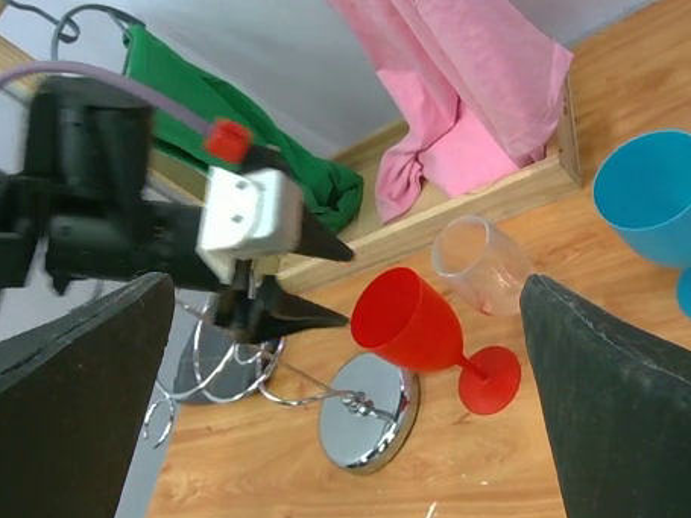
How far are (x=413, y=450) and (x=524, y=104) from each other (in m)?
0.379

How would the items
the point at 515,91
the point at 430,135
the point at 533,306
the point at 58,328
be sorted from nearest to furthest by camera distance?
1. the point at 58,328
2. the point at 533,306
3. the point at 515,91
4. the point at 430,135

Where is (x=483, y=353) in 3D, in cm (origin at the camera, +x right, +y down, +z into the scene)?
(14.9, 10.1, 64.0)

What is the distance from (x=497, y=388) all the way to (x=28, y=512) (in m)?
0.559

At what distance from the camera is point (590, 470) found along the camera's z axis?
108 mm

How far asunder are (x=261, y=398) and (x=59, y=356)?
816mm

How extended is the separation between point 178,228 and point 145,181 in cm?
3.7

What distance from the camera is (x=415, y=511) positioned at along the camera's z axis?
607 mm

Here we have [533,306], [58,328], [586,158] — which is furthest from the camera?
[586,158]

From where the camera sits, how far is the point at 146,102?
0.347m

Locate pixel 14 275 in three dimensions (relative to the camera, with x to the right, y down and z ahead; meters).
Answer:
(-0.193, 0.009, 0.353)

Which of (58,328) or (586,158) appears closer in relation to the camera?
(58,328)

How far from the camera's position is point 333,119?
1.016 metres

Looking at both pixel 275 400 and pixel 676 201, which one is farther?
pixel 275 400

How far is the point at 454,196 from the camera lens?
777 millimetres

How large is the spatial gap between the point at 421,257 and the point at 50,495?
2.323 ft

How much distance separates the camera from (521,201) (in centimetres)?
68.6

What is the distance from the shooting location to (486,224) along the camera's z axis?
0.471 metres

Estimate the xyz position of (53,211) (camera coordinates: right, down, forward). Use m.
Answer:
(-0.177, -0.029, 0.363)

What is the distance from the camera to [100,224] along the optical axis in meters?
0.369

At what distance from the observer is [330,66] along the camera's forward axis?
924mm

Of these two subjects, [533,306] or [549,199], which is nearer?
[533,306]

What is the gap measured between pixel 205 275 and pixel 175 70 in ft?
1.823
